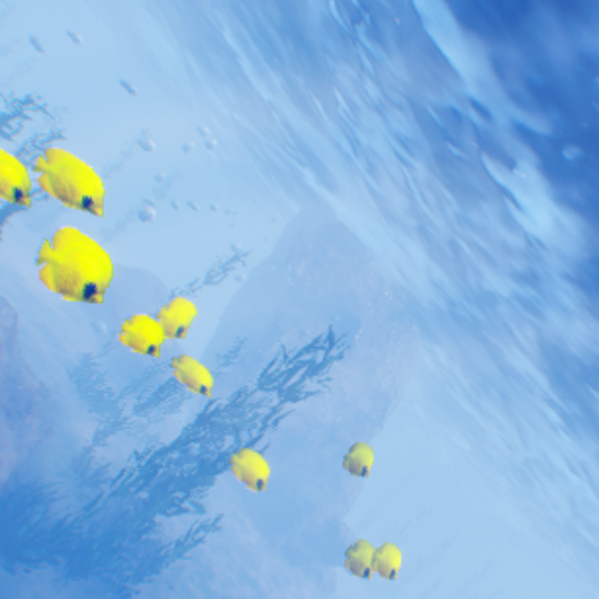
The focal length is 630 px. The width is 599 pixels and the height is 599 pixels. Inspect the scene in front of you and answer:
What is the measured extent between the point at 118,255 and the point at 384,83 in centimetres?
5447

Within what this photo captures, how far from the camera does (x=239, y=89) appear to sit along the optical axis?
32.4 meters

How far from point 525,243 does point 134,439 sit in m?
15.9

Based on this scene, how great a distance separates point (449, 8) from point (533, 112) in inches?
98.5

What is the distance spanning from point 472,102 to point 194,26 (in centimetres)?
2134

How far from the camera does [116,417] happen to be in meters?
23.5

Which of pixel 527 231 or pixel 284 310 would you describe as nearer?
pixel 527 231

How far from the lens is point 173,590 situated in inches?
703

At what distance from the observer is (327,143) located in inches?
1003

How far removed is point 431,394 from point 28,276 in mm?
27793

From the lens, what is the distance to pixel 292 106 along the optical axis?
26.3 meters

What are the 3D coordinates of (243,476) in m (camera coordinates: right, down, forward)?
(-0.73, 2.49, 8.66)

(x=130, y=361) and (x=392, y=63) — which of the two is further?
(x=130, y=361)

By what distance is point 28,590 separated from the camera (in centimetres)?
1425

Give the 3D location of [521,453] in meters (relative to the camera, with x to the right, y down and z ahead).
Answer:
(12.33, 8.49, 32.36)

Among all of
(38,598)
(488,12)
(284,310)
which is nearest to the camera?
(488,12)

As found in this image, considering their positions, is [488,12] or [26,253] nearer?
[488,12]

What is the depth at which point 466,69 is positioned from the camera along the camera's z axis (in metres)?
13.1

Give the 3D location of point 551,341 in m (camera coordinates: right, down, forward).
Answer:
(7.81, 1.30, 18.38)

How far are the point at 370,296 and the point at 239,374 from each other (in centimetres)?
815

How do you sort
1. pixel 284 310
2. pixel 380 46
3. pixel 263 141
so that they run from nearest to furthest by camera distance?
pixel 380 46
pixel 284 310
pixel 263 141

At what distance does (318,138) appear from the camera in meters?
26.1

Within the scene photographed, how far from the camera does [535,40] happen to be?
10652 millimetres
